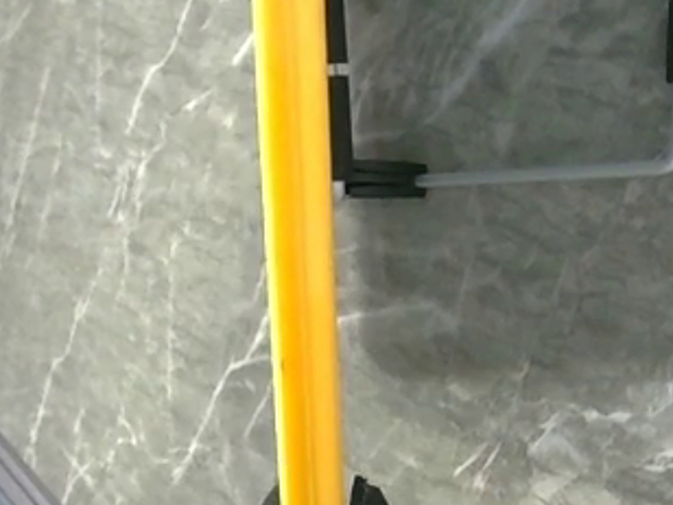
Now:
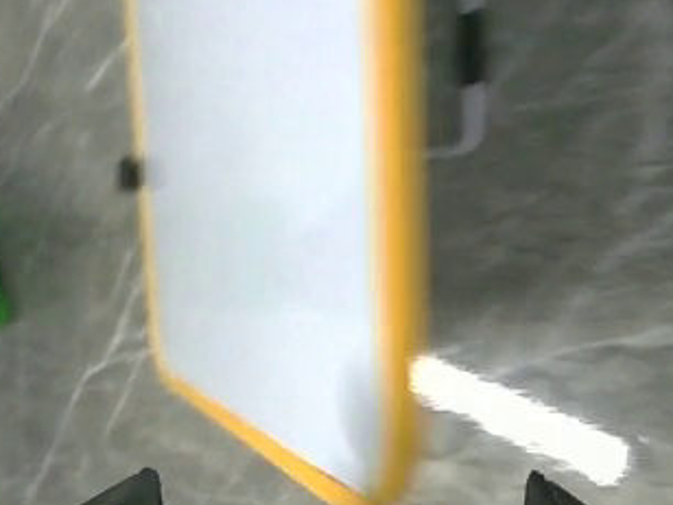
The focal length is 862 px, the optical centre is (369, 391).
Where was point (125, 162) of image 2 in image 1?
hidden
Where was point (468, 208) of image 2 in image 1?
[655, 251]
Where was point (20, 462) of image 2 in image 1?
[169, 443]
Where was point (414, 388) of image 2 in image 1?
moved
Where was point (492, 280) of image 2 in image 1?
out of view
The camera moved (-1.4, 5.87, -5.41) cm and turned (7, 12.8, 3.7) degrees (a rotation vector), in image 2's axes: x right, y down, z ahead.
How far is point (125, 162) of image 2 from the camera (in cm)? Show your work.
Same point in image 1: hidden, so can't triangulate
Estimated depth ≈ 39.1 cm
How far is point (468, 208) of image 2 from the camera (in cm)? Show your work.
Same point in image 1: (655, 251)
Lens distortion: small
Corrected for the turn = (655, 251) rotated by (-7, -12.8, -3.7) degrees = (445, 351)
Parallax in y = 351 - 208 = 143 px
Pixels from centre = 351 - 391 = -40 px
Depth = (focal length * move down - pixels from centre * move ahead) / parallax = (862 * 5.87 - (-40) * (-5.41)) / 143 = (5059.94 - 216.4) / 143 = 4843.54 / 143 = 33.9 cm
